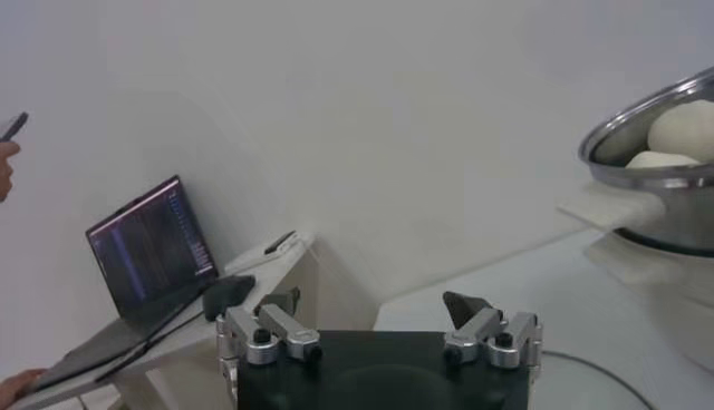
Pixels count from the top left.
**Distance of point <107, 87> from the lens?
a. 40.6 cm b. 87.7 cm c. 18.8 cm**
b. 87.7 cm

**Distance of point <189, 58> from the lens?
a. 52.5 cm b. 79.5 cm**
b. 79.5 cm

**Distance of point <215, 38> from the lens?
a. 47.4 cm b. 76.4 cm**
b. 76.4 cm

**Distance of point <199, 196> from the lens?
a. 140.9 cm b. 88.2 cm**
b. 88.2 cm

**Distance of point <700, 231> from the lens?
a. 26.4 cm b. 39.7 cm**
a. 26.4 cm

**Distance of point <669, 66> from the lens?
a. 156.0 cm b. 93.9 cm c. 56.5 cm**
c. 56.5 cm

